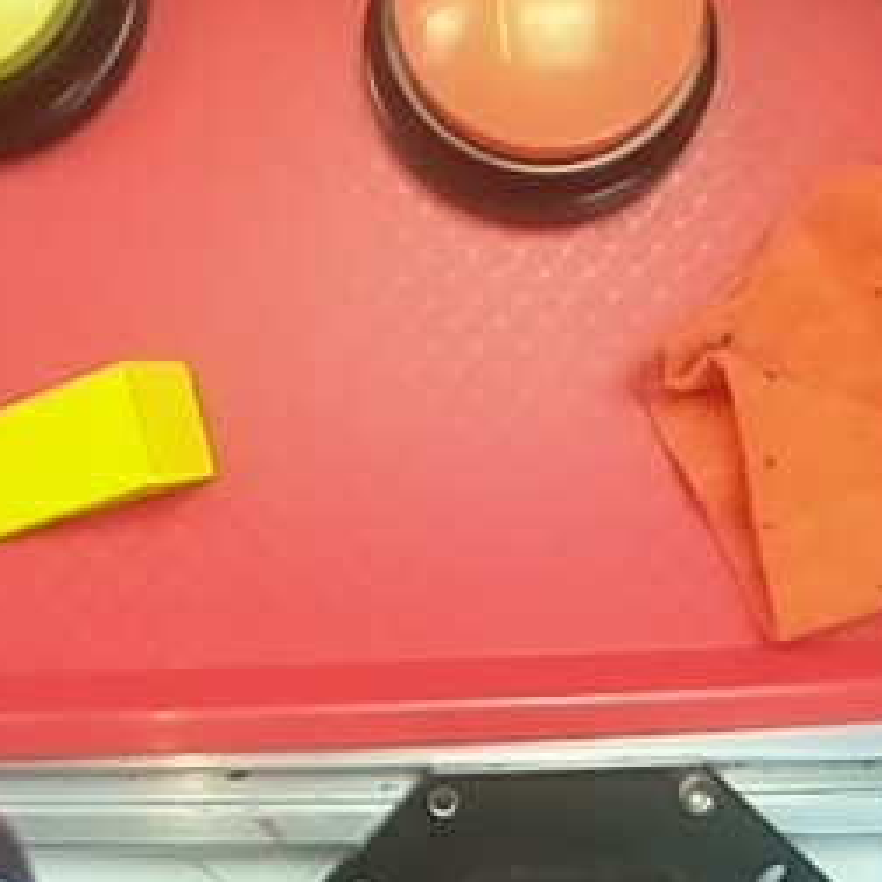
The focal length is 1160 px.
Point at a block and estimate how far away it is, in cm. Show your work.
Location: (71, 449)
Opposite edges: (57, 386), (94, 514)
Apparent size = √((94 - 57)² + (514 - 386)²) = 133 px
Physical size ≈ 3.1 cm
Distance from the camera = focal length × physical size / apparent size = 1160 × 3.1 / 133 = 27.0 cm
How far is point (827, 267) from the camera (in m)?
0.288
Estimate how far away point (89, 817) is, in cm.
28.1
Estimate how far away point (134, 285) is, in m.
0.288
